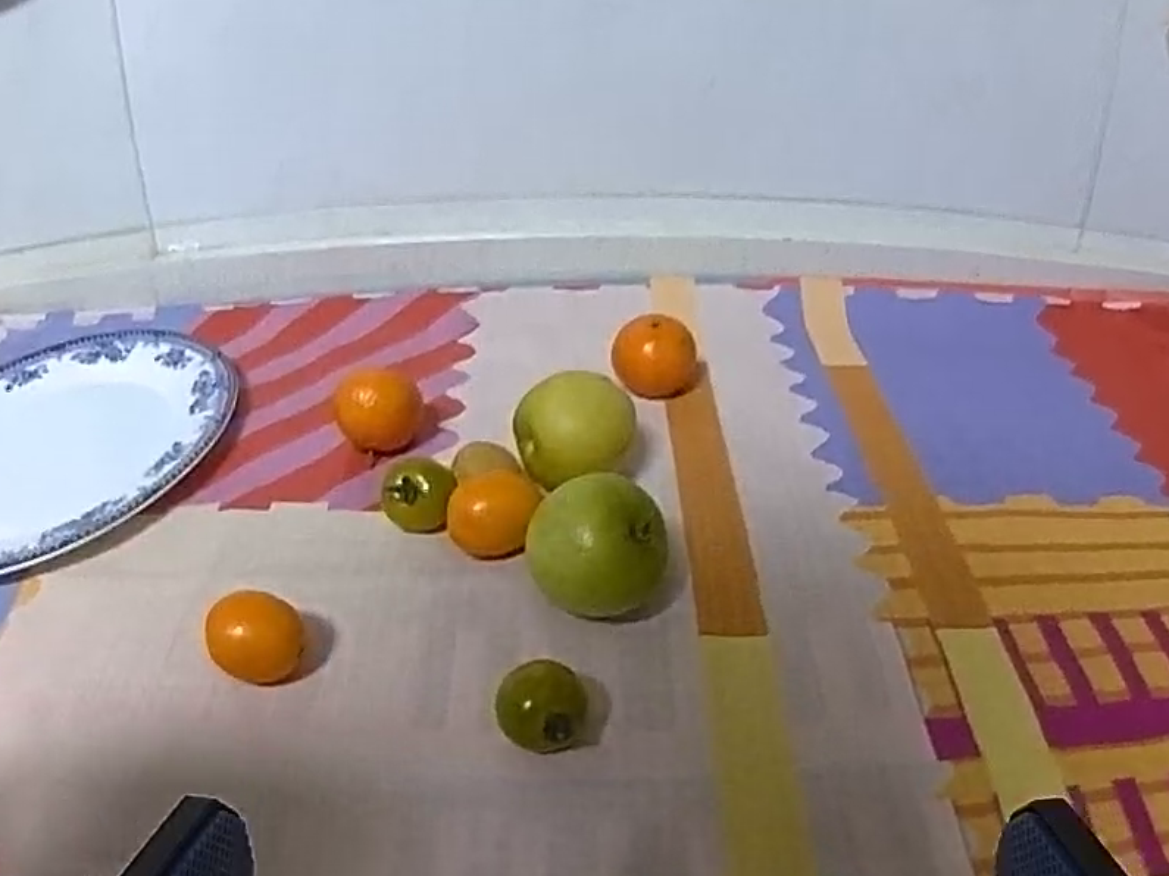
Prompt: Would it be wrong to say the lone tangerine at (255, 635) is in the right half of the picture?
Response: yes

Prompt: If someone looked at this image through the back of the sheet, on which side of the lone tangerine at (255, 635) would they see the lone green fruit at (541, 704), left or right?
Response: left

